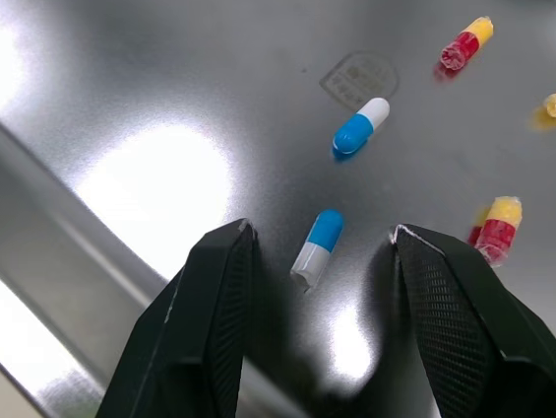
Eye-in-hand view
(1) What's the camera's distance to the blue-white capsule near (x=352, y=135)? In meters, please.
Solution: Depth: 0.109 m.
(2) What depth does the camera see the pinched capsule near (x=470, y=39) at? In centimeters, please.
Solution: Its depth is about 12.0 cm.
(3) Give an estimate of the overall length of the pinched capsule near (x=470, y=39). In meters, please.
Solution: around 0.021 m
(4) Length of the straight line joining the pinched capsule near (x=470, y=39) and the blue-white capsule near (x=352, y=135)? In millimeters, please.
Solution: approx 52 mm
